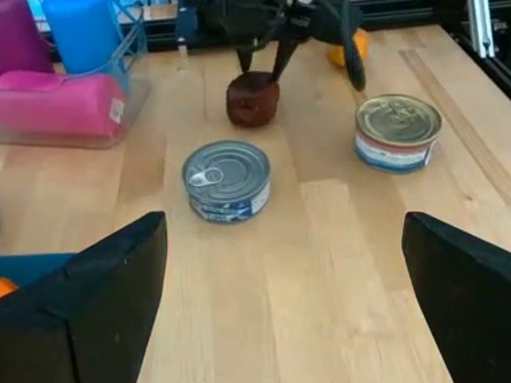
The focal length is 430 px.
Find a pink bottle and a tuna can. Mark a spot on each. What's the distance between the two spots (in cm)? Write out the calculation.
Pink bottle: at (32, 102), depth ~ 48.1 cm
Tuna can: at (399, 122), depth ~ 44.6 cm
Offset in the image plane ~ 39.7 cm
Depth offset = 48.1 - 44.6 = 3.5 cm
Straight-line distance = sqrt(offset in the image plane**2 + depth offset**2) = sqrt(39.7**2 + 3.5**2) = 39.9 cm
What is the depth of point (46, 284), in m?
0.07
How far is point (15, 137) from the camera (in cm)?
53.0
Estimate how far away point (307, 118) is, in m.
0.53
